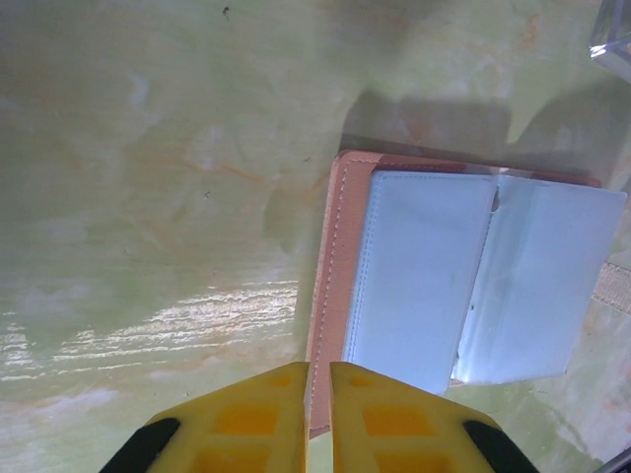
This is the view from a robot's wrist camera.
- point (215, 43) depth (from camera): 9.5 centimeters.
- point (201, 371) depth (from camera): 11.9 centimeters.
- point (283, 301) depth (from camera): 12.7 centimeters.
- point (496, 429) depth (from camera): 6.2 centimeters.
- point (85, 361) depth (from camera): 10.1 centimeters.
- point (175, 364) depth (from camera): 11.4 centimeters.
